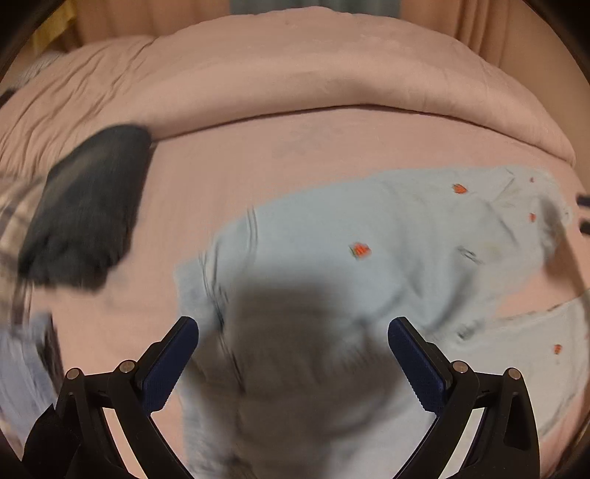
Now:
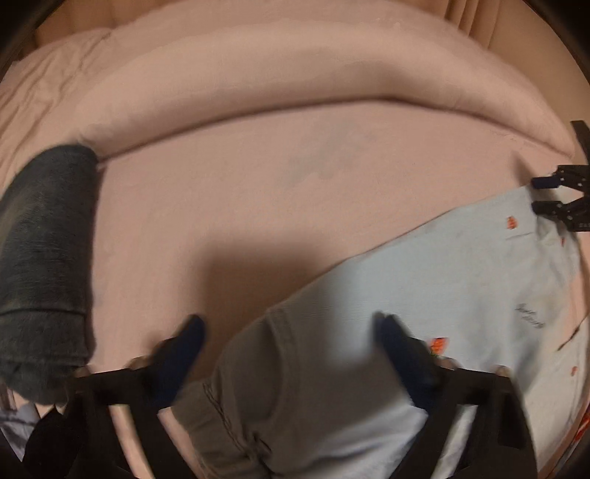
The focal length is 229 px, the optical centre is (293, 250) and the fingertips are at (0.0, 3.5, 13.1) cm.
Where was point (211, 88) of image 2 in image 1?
[234, 98]
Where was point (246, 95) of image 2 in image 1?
[258, 104]
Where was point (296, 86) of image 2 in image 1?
[291, 97]
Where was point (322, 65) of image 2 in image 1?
[309, 83]
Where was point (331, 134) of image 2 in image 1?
[311, 129]
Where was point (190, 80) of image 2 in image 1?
[220, 92]
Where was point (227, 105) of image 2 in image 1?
[245, 111]
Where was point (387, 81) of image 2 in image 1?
[357, 92]
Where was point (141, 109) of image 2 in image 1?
[187, 108]
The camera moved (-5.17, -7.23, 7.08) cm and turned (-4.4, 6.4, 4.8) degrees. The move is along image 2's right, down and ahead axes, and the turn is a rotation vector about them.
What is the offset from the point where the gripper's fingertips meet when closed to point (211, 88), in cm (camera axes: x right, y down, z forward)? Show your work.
In image 1: (234, 98)
Lens distortion: too large to triangulate
Estimated depth ≈ 15.2 cm
Right of the camera ≈ -7.2 cm
Down from the camera ≈ -14.0 cm
From the fingertips = (right, down, depth) - fingertips = (-7.2, -14.0, 15.2) - (0.0, 3.5, 13.1) = (-7.2, -17.5, 2.1) cm
If I closed now, would that point be between the fingertips? no
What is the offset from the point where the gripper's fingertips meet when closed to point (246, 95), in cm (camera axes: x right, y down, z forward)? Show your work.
In image 1: (258, 104)
Lens distortion: too large to triangulate
Estimated depth ≈ 16.8 cm
Right of the camera ≈ -4.2 cm
Down from the camera ≈ -13.8 cm
From the fingertips = (right, down, depth) - fingertips = (-4.2, -13.8, 16.8) - (0.0, 3.5, 13.1) = (-4.2, -17.3, 3.7) cm
If I closed now, would that point be between the fingertips? no
